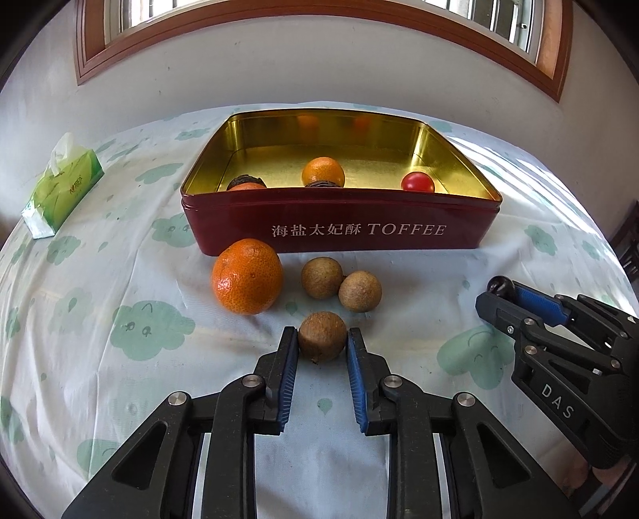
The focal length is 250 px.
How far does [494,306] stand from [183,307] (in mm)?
196

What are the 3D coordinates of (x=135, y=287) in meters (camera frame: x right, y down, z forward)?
(-0.135, 0.013, 0.141)

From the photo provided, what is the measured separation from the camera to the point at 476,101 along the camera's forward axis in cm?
46.2

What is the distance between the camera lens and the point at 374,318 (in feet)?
0.459

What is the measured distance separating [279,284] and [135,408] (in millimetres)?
115

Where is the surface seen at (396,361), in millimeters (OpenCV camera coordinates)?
(41, 50, 123)

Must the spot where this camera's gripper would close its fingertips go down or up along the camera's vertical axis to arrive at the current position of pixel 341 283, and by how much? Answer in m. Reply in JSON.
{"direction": "up", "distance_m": 0.027}

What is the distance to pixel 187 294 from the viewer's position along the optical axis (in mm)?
141

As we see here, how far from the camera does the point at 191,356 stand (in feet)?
0.384

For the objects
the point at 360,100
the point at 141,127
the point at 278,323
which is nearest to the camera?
the point at 278,323

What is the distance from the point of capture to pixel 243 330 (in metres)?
0.130

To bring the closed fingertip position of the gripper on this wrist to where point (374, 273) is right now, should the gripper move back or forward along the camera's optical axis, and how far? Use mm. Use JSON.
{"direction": "forward", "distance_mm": 29}

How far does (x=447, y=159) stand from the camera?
0.219 m

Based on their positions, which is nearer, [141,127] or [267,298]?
[267,298]

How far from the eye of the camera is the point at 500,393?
0.354 feet

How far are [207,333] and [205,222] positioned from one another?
67mm

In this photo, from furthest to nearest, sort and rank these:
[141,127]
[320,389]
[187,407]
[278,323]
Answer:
[141,127] → [278,323] → [320,389] → [187,407]

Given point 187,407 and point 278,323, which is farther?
point 278,323

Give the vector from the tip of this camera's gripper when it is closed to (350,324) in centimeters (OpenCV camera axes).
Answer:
(1.7, -0.4, 0.6)

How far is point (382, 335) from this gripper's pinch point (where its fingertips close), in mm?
35

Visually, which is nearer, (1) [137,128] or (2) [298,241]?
(2) [298,241]

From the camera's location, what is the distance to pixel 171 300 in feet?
0.452

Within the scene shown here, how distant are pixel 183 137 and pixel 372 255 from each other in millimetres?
359

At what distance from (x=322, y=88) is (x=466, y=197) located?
527 mm

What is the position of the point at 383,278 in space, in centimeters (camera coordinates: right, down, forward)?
(4.1, 0.6, 15.8)

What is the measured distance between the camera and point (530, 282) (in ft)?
0.535

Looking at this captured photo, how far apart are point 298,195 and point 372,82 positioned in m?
0.552
